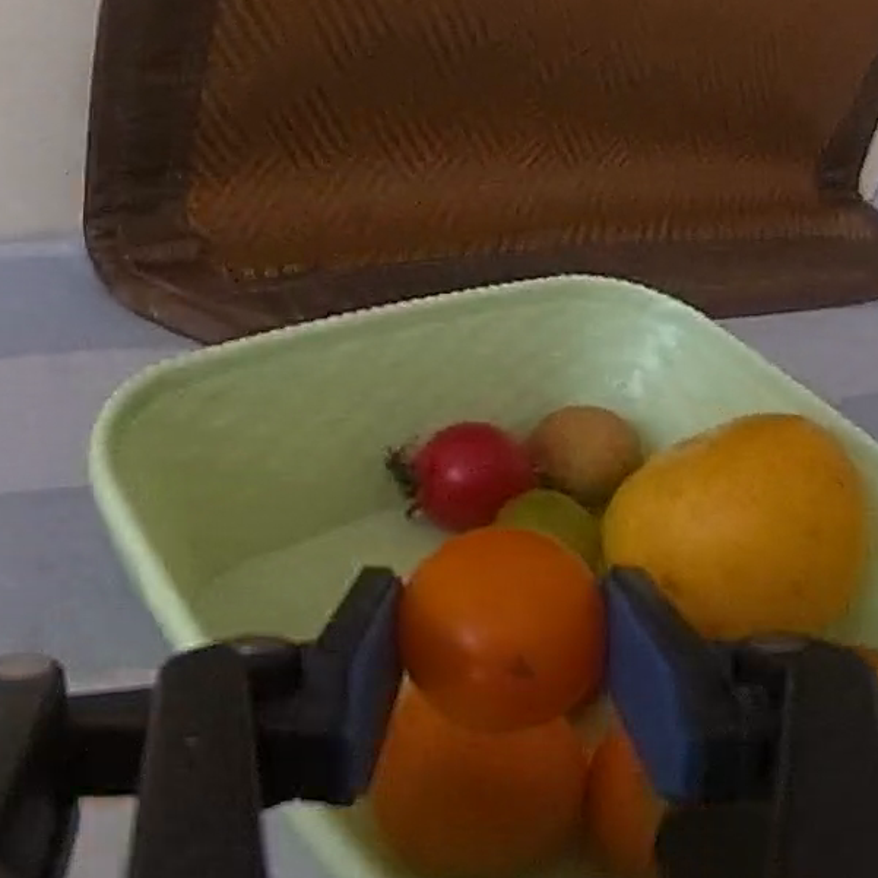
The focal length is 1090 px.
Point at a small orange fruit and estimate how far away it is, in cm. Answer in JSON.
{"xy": [498, 624], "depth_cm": 14.4}
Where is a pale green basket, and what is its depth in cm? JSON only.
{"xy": [257, 418], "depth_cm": 24.0}
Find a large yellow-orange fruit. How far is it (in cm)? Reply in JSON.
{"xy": [735, 517], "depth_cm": 22.4}
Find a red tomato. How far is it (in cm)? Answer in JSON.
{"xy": [475, 474], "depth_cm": 25.6}
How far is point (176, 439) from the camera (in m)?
0.223
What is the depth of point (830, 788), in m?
0.077
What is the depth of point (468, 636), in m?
0.144
